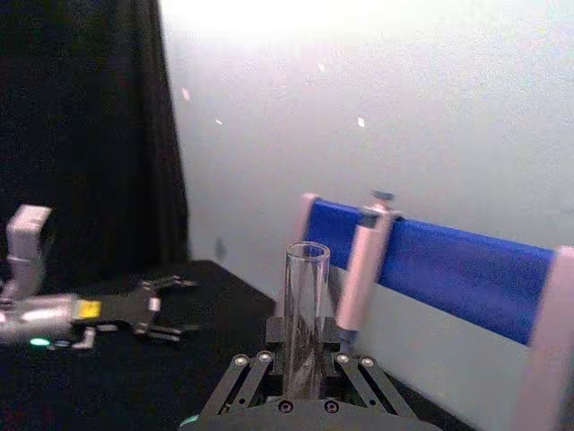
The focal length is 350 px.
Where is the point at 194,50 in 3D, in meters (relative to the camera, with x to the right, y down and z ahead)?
(-0.223, -0.405, 0.863)

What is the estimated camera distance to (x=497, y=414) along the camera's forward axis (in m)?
0.402

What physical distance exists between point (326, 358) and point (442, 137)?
340 millimetres

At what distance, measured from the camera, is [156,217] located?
3.489 feet

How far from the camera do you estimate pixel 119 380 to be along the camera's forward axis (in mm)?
516

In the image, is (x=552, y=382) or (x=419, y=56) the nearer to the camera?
(x=552, y=382)

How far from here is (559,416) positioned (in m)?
0.226

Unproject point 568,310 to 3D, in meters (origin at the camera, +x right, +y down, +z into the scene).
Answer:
(0.180, 0.060, 0.223)

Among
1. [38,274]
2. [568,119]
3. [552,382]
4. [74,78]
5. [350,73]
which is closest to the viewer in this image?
[552,382]

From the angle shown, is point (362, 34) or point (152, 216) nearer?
point (362, 34)

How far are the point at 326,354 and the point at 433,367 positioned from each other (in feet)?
1.291

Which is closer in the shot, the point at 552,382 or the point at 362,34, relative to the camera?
the point at 552,382

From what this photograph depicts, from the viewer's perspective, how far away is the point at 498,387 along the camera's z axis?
1.302 feet

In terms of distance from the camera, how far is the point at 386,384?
0.125m

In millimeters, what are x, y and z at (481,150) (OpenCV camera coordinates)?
(206, -69, 368)

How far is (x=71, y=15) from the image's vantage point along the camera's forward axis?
869 millimetres

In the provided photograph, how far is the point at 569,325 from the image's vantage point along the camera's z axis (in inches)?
8.71

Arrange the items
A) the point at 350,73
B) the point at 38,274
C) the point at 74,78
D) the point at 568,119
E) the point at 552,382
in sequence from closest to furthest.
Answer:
the point at 552,382 → the point at 568,119 → the point at 38,274 → the point at 350,73 → the point at 74,78

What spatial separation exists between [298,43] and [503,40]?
0.318m

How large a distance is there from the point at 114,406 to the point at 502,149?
560 millimetres

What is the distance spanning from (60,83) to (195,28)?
1.223 ft

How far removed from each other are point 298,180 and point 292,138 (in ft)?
0.240

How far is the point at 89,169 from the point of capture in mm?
950
